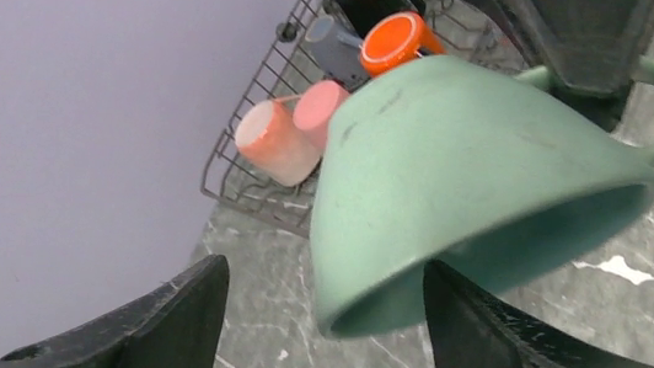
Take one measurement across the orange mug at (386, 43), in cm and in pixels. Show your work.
Actual span ≈ 8.1 cm
Opposite edges: (360, 53), (430, 29)
Span in pixels = √((430 − 360)² + (53 − 29)²) = 74 px
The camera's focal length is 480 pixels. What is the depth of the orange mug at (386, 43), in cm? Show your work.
Distance from the camera = focal length × actual span ÷ span in pixels = 480 × 8.1 ÷ 74 = 52.5 cm
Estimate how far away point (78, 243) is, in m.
0.635
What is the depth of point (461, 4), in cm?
62.8
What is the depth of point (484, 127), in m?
0.109
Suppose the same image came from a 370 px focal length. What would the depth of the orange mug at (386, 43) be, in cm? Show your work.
Distance from the camera = focal length × actual span ÷ span in pixels = 370 × 8.1 ÷ 74 = 40.5 cm
